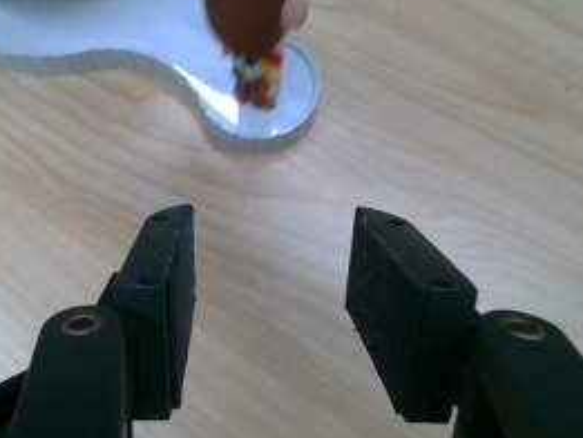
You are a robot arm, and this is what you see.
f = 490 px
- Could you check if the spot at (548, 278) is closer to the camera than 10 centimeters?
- no
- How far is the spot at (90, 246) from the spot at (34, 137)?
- 6.4 centimeters
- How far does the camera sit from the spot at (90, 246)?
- 21.3 centimeters
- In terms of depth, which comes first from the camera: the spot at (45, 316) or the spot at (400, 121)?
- the spot at (45, 316)
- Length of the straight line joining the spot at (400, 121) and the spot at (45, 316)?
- 19.1 centimeters
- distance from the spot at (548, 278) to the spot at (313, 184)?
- 11.3 centimeters
